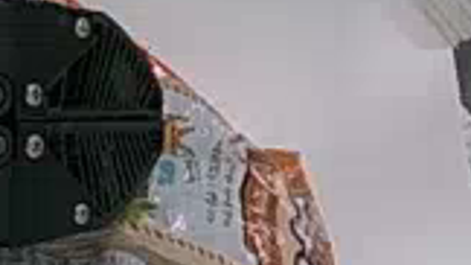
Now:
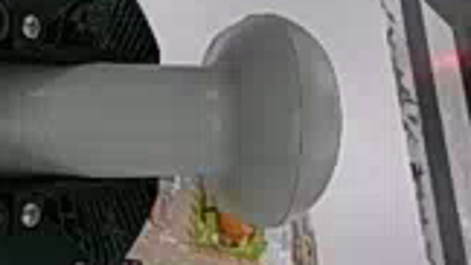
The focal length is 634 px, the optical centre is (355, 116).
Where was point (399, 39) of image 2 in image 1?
out of view
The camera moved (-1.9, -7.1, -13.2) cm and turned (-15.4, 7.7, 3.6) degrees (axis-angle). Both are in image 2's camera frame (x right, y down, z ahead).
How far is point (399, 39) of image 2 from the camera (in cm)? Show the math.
Same point in image 1: out of view, so can't triangulate
Estimated depth ≈ 314.4 cm
